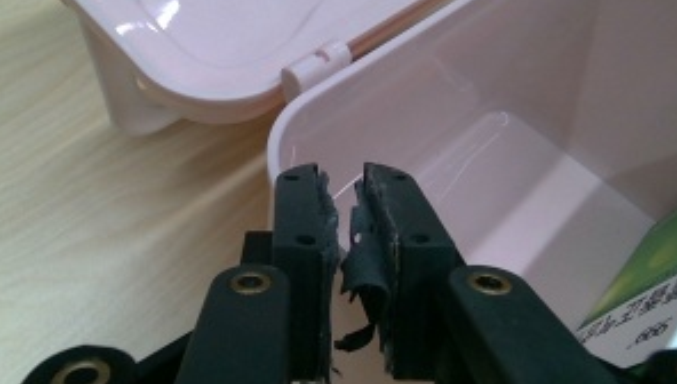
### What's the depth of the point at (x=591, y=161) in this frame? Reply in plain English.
From the viewpoint of this photo, the point at (x=591, y=161) is 11.7 inches away.

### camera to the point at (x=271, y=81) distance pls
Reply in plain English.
Measured from the camera, the point at (x=271, y=81) is 5.5 inches away.

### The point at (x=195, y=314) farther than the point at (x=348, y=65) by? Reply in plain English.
Behind the point at (x=348, y=65), at a greater camera distance, sits the point at (x=195, y=314), by 3.3 inches.

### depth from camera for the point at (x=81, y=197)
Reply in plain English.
The camera is separated from the point at (x=81, y=197) by 9.4 inches.

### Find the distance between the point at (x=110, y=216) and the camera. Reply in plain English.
The camera's distance to the point at (x=110, y=216) comes out to 9.3 inches.

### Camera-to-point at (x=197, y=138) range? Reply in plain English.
The point at (x=197, y=138) appears at a camera distance of 10.6 inches.

